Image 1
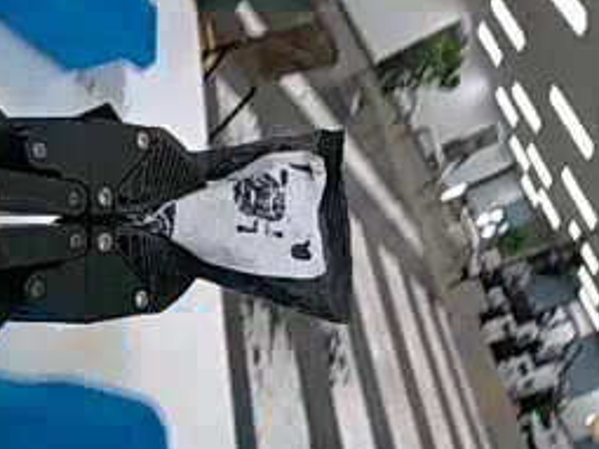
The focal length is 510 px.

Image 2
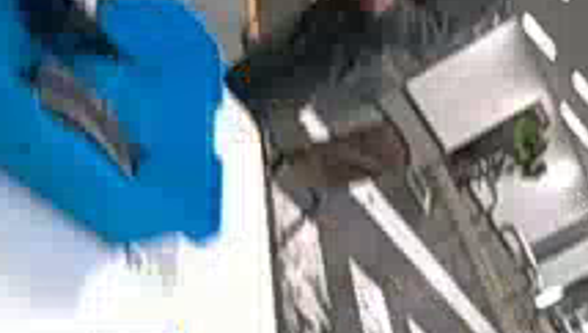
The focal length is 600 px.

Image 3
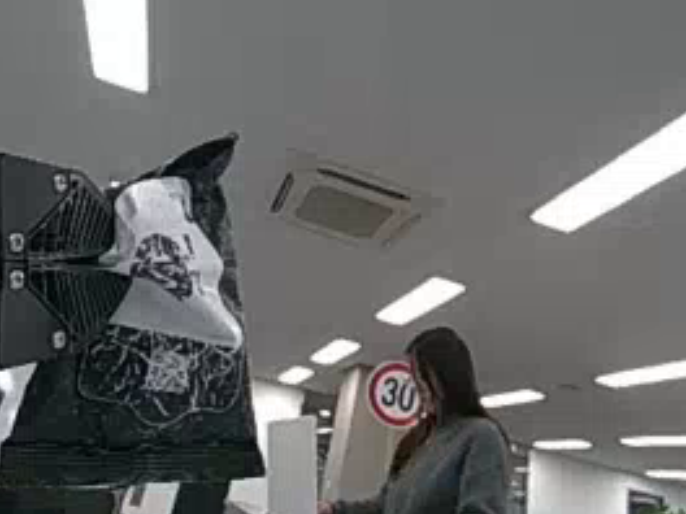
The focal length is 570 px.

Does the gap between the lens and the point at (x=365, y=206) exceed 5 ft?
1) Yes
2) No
1
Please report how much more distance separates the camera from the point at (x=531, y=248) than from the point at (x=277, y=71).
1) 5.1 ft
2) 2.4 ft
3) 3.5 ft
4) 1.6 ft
3
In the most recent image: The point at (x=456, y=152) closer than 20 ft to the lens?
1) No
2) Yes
2
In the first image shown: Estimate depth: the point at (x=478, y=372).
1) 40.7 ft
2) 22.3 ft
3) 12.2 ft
2
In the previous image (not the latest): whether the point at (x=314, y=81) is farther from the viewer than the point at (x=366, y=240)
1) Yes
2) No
2
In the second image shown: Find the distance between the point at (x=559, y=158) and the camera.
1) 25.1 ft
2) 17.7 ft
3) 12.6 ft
1
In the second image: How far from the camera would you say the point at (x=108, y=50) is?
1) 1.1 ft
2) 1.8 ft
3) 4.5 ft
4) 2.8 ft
2
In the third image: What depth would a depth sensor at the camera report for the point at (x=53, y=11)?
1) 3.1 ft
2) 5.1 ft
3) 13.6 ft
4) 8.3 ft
4
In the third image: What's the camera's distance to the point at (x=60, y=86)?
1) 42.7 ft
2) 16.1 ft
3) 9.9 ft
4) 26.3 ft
3
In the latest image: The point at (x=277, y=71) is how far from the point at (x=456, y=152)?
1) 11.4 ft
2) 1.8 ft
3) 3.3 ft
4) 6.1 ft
3
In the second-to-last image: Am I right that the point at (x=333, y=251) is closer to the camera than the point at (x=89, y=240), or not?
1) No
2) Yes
1
